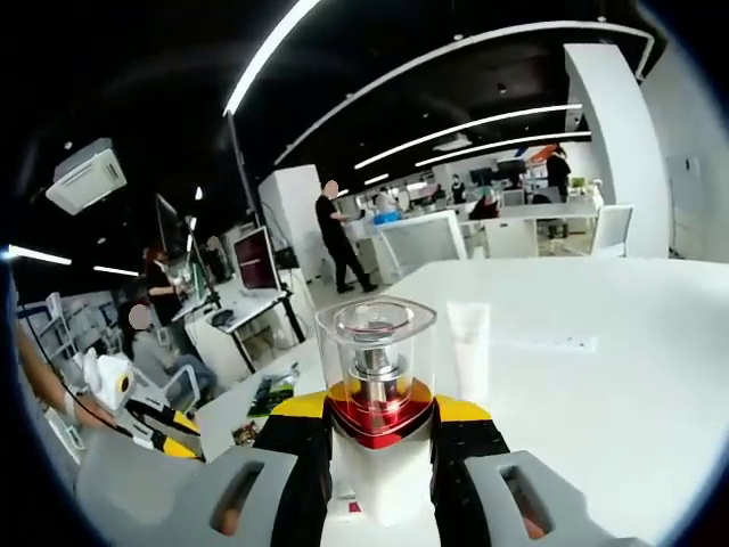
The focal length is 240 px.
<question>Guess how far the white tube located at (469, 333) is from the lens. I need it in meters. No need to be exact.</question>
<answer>Looks like 0.26 meters.</answer>
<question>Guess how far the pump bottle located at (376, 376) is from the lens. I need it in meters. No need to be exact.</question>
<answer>Looks like 0.08 meters.</answer>
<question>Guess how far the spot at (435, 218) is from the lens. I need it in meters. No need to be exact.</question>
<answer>Looks like 1.13 meters.</answer>
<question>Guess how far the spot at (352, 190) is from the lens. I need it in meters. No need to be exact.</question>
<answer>Looks like 5.48 meters.</answer>
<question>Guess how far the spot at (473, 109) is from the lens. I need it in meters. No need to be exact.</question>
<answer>Looks like 3.24 meters.</answer>
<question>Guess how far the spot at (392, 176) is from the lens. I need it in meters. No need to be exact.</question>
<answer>Looks like 5.26 meters.</answer>
